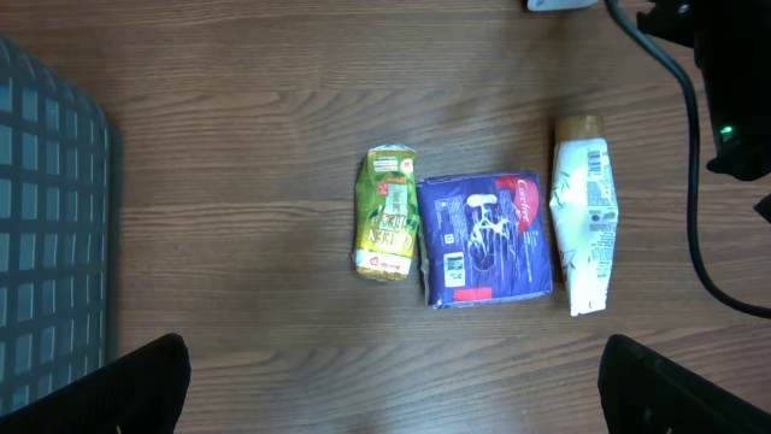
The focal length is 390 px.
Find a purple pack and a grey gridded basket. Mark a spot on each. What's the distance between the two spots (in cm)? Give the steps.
Purple pack: at (486, 265), depth ≈ 37.6 cm
Grey gridded basket: at (60, 148), depth ≈ 31.3 cm
Offset across the image ≈ 37.3 cm
Depth offset = 37.6 - 31.3 = 6.3 cm
Total distance = sqrt(offset across the image^2 + depth offset^2) = sqrt(37.3^2 + 6.3^2) = 37.8 cm
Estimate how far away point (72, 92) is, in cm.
34.0
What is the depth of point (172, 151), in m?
0.427
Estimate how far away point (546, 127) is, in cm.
44.9
